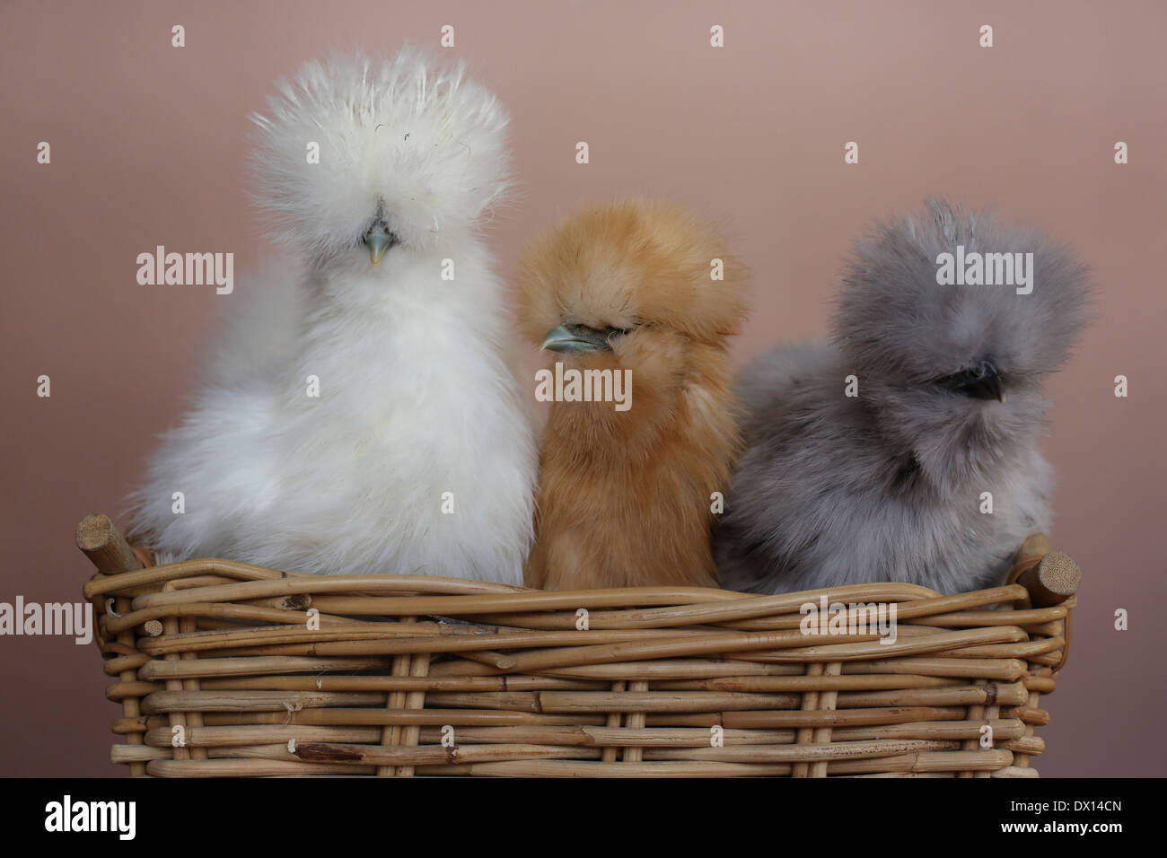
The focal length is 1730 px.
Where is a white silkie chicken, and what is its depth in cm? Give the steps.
Position in the image: (363, 346)
Edge pixels: (326, 571), (409, 53)
Span in pixels = sqrt((409 - 326)^2 + (571 - 53)^2) = 525 px
Physical span ≈ 23.2 cm
Depth = focal length * physical span / span in pixels = 1730 * 23.2 / 525 = 76.4 cm
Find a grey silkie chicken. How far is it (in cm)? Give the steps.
Position in the image: (907, 415)
Edge pixels: (781, 590), (1037, 236)
Span in pixels = sqrt((1037 - 781)^2 + (590 - 236)^2) = 437 px
Physical span ≈ 19.1 cm
Depth = focal length * physical span / span in pixels = 1730 * 19.1 / 437 = 75.6 cm
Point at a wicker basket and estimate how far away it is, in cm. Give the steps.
Position in the image: (567, 678)
Edge pixels: (105, 663), (1050, 684)
Span in pixels = sqrt((1050 - 105)^2 + (684 - 663)^2) = 945 px
Physical span ≈ 38.5 cm
Depth = focal length * physical span / span in pixels = 1730 * 38.5 / 945 = 70.5 cm
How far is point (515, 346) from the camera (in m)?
0.81
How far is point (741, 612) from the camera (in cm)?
69.3
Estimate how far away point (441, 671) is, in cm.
70.9
